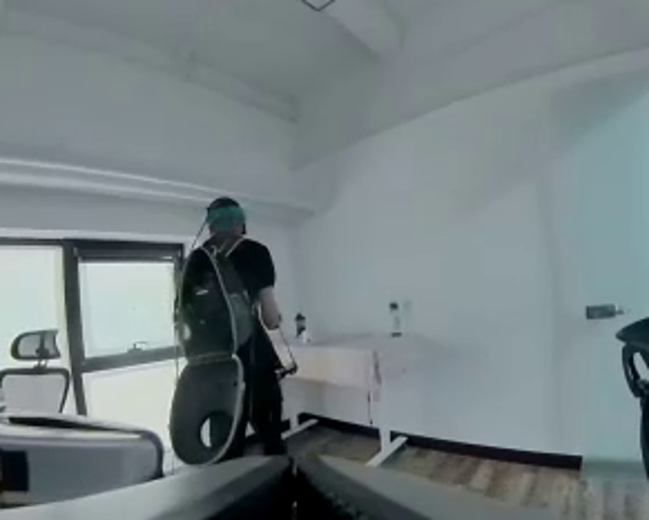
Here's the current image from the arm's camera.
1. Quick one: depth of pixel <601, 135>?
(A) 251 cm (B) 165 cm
B
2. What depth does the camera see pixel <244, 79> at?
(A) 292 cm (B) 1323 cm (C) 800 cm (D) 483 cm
A
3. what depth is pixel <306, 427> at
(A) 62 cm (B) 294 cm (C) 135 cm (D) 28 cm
B
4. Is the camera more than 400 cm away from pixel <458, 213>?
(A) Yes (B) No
B
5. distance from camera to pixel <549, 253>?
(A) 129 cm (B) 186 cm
B
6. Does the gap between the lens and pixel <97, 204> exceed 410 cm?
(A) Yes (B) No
B
